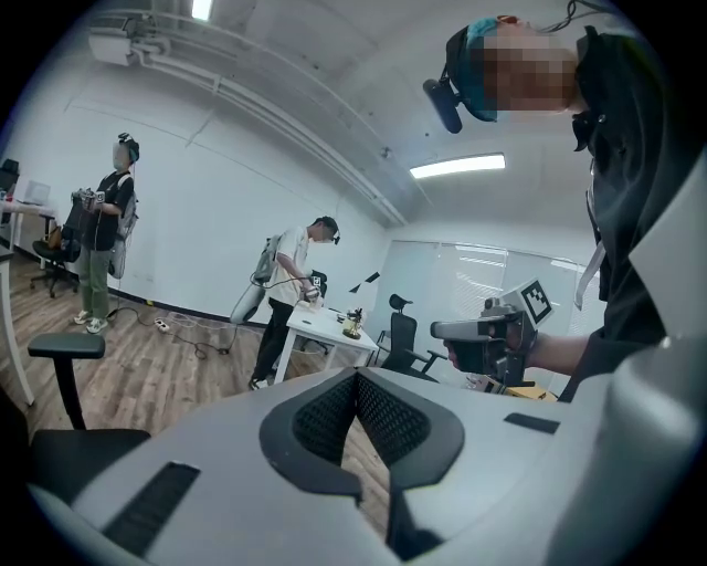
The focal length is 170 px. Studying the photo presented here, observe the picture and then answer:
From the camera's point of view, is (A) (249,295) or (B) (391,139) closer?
(A) (249,295)

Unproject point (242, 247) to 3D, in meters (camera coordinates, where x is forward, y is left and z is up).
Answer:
(2.052, 1.546, 0.544)

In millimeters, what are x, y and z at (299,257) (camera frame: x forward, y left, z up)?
(1388, 462, 250)

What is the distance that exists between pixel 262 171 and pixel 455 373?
4000 mm

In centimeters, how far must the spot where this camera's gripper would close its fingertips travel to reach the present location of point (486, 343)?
21.3

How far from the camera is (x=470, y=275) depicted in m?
2.245

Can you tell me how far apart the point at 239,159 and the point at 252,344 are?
2508 mm

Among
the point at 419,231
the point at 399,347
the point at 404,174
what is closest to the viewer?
the point at 399,347

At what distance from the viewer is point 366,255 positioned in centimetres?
345.2

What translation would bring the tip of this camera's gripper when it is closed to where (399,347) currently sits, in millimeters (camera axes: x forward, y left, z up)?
(1522, -461, -581)

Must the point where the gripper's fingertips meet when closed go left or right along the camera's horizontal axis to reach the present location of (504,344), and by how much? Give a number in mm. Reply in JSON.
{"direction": "right", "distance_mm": 211}

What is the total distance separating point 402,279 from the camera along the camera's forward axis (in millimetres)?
3107

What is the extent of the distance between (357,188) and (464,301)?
8.080 feet

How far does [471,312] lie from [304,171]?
3341mm

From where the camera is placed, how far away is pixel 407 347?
1.721 metres

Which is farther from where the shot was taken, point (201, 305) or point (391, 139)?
point (391, 139)

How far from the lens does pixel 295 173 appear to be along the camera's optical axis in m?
2.262

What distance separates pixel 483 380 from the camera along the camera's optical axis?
1.666m

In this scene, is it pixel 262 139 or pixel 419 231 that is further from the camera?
pixel 419 231

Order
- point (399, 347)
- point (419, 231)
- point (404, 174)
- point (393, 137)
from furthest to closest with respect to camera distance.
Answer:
point (419, 231) → point (404, 174) → point (393, 137) → point (399, 347)

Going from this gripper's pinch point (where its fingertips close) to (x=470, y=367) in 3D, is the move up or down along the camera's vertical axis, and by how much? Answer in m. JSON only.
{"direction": "down", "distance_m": 0.078}

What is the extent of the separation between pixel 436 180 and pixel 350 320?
10.758ft

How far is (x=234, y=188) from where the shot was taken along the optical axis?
1.800m

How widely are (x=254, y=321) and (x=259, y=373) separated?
1.427 m

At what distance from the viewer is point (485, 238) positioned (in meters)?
2.171

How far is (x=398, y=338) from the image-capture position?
1.661m

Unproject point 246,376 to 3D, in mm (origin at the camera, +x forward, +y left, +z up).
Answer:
(1276, 979, -830)
